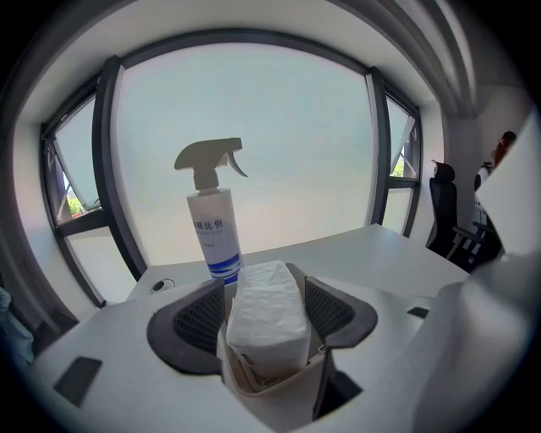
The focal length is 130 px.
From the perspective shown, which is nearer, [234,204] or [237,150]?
[237,150]

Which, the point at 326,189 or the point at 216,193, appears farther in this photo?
the point at 326,189

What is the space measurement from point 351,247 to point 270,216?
0.44m

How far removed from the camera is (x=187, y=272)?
0.26m

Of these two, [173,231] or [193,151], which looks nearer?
[193,151]

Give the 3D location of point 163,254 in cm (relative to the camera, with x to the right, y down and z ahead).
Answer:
(-60.9, 21.7, 59.6)

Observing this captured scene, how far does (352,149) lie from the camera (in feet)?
2.19

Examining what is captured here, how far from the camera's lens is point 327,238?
360mm

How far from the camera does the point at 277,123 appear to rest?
0.53 m

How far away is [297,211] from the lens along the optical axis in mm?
709

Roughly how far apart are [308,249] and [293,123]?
0.60 m

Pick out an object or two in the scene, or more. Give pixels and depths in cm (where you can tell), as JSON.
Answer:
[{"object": "white packet", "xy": [267, 292]}, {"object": "container", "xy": [254, 385]}, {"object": "spray bottle", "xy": [213, 228], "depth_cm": 15.9}]

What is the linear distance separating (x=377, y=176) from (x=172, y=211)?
4.200ft

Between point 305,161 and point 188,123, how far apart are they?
59.4 cm

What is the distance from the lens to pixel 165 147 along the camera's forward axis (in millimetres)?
442

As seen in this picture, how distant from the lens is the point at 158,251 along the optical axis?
1.912ft

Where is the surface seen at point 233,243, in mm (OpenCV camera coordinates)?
(-53, 41, 183)

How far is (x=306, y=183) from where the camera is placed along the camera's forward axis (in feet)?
2.19
